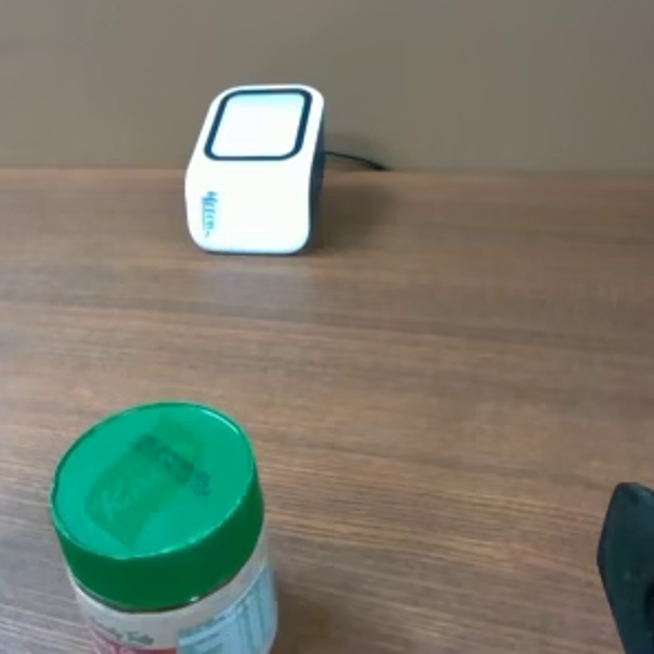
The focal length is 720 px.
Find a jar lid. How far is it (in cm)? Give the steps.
Position in the image: (155, 498)
Edge pixels: (57, 528), (259, 485)
Size in the image = sqrt((259 - 57)**2 + (528 - 485)**2) = 207 px
Actual size ~ 6.1 cm
Distance from the camera = focal length * actual size / size in the image = 720 * 6.1 / 207 = 21.2 cm
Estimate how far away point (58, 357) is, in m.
0.434
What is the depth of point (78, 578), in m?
0.212
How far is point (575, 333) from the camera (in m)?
0.405
